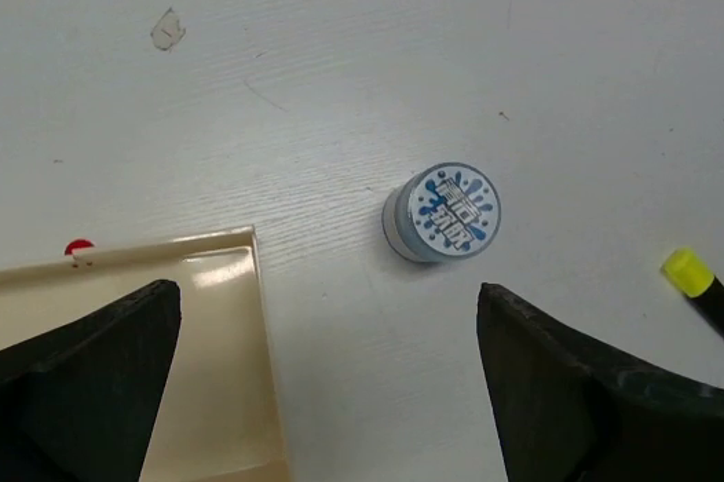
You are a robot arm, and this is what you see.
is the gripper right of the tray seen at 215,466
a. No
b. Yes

b.

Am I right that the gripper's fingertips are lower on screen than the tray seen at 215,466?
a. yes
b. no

b.

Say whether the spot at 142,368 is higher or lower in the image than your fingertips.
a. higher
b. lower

b.

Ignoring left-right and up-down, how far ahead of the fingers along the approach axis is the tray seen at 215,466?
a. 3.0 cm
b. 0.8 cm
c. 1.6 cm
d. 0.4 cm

a.

